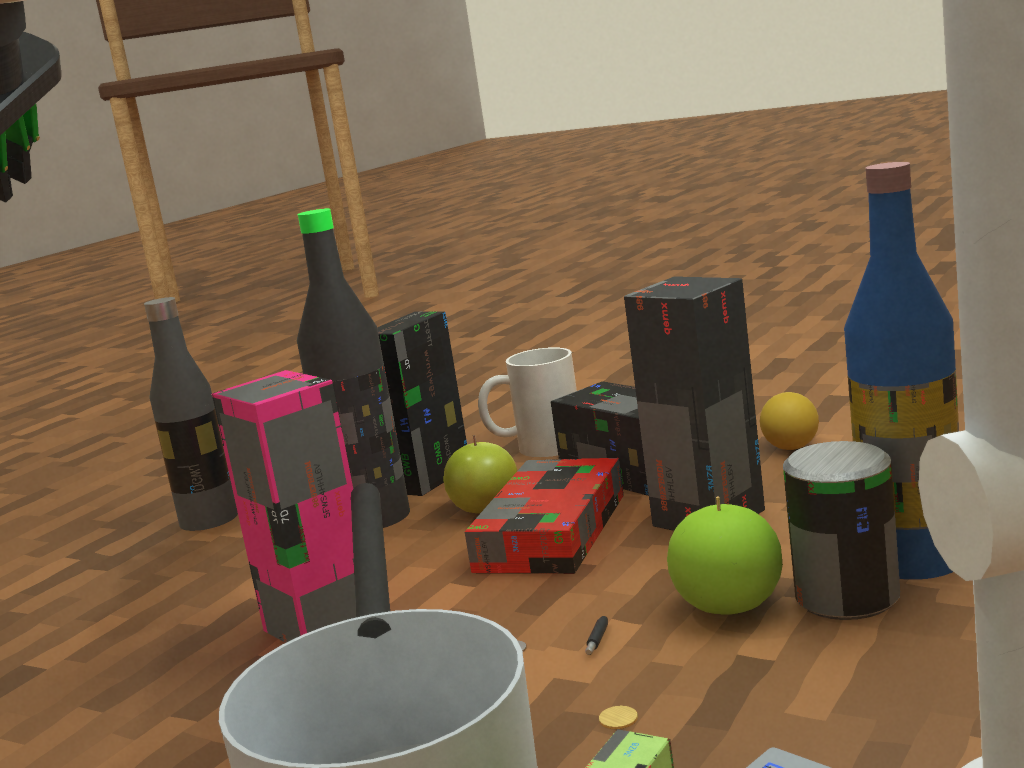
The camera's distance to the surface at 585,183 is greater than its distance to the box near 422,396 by 2.38 meters.
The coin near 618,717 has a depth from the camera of 0.79 meters.
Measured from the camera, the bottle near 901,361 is 0.87 meters away.
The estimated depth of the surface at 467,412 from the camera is 1.51 meters.
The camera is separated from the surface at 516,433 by 1.32 meters.
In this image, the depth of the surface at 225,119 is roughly 4.53 meters.
